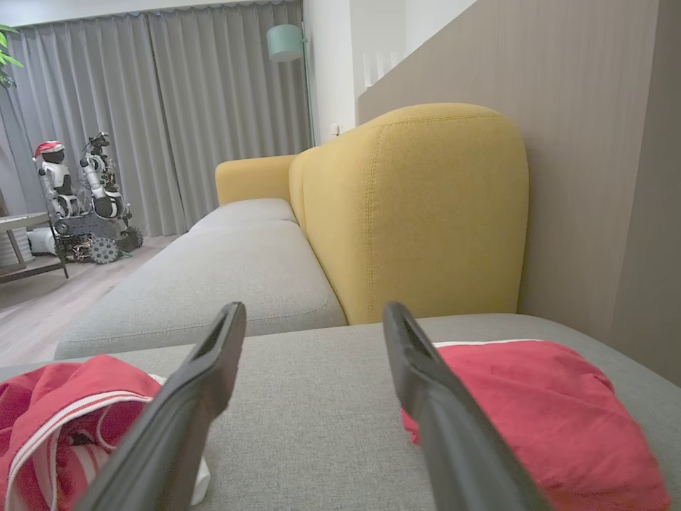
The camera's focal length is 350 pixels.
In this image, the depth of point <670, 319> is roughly 1.7 feet.
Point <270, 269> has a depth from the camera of 2.8 feet.
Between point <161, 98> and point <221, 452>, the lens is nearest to point <221, 452>.
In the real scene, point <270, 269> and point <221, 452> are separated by 2.0 feet, point to point.
